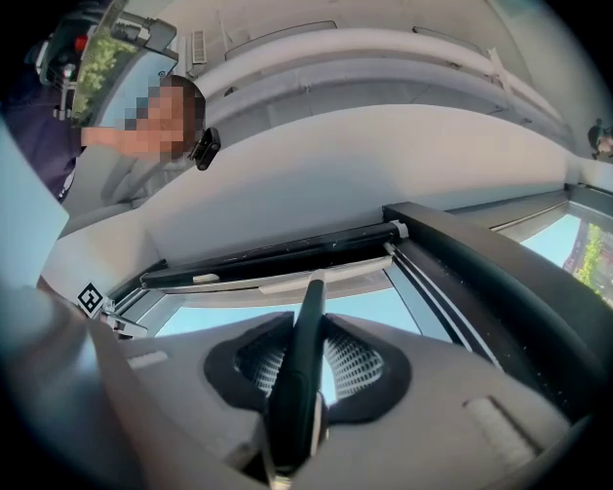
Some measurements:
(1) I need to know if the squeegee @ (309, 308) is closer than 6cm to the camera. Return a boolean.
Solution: false
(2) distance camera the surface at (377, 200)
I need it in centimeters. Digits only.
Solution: 33.7
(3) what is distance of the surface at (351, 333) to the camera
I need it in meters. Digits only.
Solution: 0.073
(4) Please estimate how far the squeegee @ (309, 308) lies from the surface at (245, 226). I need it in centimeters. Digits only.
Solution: 34.4
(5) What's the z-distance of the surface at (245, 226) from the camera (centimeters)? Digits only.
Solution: 39.3
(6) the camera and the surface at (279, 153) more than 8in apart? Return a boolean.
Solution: true
